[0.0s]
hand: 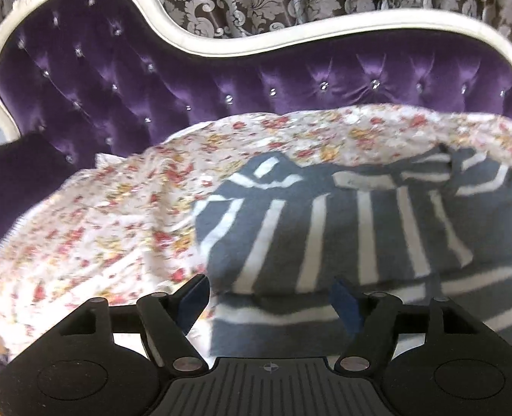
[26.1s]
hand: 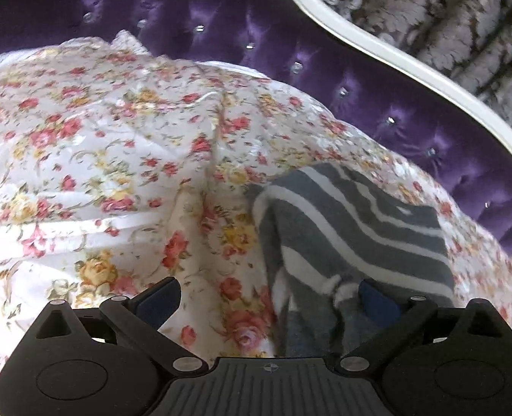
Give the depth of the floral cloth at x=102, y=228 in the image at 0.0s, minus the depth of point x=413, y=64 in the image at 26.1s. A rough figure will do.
-2 inches.

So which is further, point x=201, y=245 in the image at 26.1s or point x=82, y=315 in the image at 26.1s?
Point x=201, y=245 in the image at 26.1s.

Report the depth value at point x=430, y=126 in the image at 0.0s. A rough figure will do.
15 inches.

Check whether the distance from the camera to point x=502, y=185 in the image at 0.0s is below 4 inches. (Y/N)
N.

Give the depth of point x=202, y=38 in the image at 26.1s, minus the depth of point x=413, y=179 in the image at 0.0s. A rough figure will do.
6 inches.

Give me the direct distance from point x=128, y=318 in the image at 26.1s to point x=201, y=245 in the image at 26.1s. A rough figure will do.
4 inches.

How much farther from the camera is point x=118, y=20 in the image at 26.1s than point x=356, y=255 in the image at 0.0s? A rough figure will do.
7 inches.

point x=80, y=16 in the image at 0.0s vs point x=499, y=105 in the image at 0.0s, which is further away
Point x=80, y=16 in the image at 0.0s.

